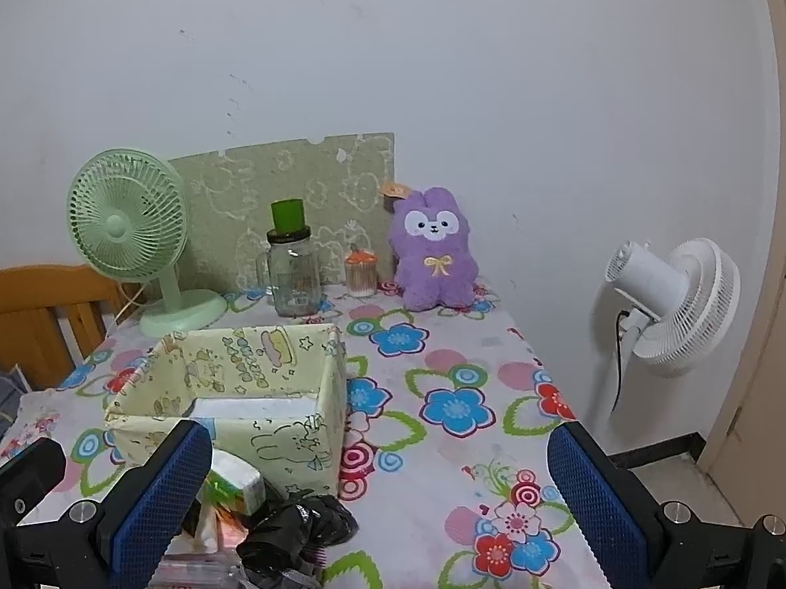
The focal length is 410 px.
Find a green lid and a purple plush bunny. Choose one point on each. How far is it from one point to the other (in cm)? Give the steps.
Green lid: at (288, 213), depth ≈ 61.1 cm
Purple plush bunny: at (431, 230), depth ≈ 65.9 cm
Difference across the image ≈ 22.9 cm
Depth difference = 65.9 − 61.1 = 4.8 cm
Distance = √(difference across the image² + depth difference²) = √(22.9² + 4.8²) = 23.4 cm
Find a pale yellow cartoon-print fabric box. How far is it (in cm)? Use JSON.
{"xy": [291, 362], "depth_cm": 42.6}
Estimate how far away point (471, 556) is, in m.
0.262
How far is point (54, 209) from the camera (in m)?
0.692
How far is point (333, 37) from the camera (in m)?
0.605
